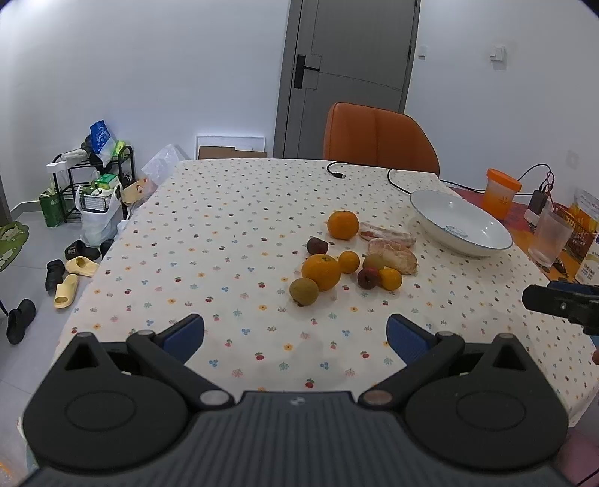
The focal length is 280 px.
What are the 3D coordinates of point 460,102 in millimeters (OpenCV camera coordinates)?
(877, -791, 1156)

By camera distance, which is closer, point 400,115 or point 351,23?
point 400,115

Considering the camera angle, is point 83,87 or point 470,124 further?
point 83,87

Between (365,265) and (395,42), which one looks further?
(395,42)

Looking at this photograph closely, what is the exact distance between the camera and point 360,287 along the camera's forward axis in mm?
299

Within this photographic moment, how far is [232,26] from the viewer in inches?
50.58

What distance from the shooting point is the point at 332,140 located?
73.9 centimetres

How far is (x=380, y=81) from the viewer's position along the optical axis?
1.601 meters

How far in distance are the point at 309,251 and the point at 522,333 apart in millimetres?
297

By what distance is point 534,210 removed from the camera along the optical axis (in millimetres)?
602

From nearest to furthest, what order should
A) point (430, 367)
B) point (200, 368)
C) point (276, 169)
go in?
point (430, 367) < point (200, 368) < point (276, 169)

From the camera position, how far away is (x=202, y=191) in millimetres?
465

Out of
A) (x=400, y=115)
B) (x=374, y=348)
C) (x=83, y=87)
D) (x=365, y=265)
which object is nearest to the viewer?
(x=374, y=348)

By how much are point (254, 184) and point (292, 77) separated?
1412mm

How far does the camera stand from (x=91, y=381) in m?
0.053

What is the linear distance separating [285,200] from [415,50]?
6.045 ft

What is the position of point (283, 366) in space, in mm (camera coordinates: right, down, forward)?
(-11, 93, 209)

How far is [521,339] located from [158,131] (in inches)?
79.53

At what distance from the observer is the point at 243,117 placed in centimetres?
165.6

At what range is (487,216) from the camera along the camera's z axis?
461 mm

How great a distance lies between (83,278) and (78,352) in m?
1.572

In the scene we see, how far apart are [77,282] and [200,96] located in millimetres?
1336

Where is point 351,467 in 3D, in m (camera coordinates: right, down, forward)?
(0.010, 0.039, 0.039)
